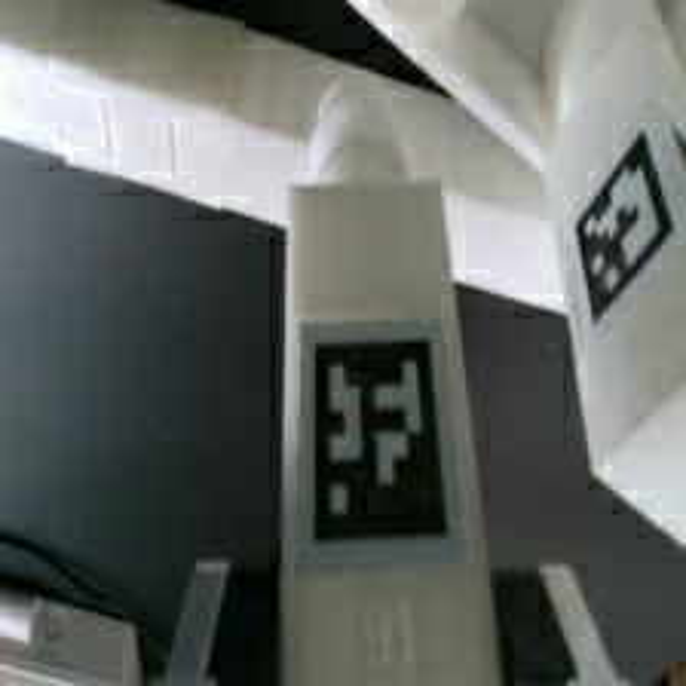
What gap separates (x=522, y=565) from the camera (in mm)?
294

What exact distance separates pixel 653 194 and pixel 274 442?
0.19 m

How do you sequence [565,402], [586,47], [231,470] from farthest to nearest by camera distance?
[231,470] > [565,402] > [586,47]

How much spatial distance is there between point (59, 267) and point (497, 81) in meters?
0.19

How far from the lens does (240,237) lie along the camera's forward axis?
203 mm

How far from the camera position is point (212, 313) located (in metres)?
0.22

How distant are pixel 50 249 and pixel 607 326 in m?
0.22

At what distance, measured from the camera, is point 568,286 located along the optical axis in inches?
4.75

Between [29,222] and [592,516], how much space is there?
0.952 ft

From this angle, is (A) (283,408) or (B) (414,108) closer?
(B) (414,108)

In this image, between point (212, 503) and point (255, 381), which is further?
point (212, 503)

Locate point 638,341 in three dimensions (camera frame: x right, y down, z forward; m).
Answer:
(0.060, 0.000, 0.100)

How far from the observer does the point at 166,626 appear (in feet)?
1.20

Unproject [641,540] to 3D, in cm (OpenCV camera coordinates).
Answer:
(16.7, 6.5, 27.6)

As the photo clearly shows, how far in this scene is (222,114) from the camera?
0.14 metres

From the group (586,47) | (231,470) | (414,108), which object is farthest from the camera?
(231,470)

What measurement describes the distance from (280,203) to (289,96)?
0.02 metres

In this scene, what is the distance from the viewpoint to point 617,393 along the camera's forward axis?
0.10 metres

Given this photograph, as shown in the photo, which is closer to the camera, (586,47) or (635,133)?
(635,133)

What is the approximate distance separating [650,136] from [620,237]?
15 mm

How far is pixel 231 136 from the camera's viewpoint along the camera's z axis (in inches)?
5.75

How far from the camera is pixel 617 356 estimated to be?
104mm

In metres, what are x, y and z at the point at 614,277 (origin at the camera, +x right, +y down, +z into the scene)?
(0.060, -0.008, 0.109)
